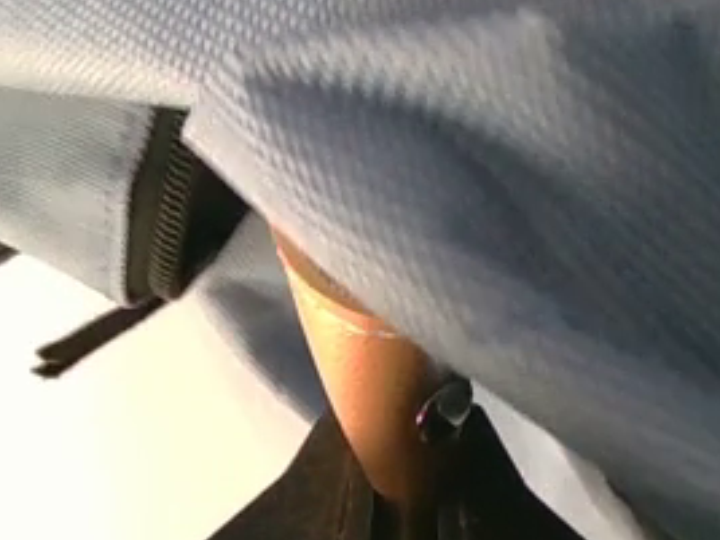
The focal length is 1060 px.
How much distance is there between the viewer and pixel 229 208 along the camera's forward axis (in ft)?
0.59

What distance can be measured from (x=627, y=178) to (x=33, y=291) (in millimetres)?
684

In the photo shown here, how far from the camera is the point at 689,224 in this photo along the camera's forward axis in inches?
3.61

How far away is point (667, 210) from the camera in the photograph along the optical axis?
92 mm

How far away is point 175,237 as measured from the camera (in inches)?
6.89

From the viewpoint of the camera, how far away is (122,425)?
76.7cm

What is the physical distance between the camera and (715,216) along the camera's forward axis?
92 millimetres

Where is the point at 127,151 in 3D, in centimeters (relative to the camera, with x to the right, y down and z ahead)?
(-3.4, -1.7, 15.6)

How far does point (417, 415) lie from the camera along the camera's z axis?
100 mm

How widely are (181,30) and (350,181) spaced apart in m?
0.03

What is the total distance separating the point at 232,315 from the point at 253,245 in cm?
2.0

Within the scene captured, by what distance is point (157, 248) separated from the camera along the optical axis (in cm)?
17.3

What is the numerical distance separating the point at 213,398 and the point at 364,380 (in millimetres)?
687

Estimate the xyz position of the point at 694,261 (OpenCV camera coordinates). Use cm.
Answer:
(3.0, -0.1, 9.2)

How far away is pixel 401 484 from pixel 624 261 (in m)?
0.03

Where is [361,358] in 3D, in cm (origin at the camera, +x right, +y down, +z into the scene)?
(0.0, 0.8, 9.8)

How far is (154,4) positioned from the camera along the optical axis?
105 mm
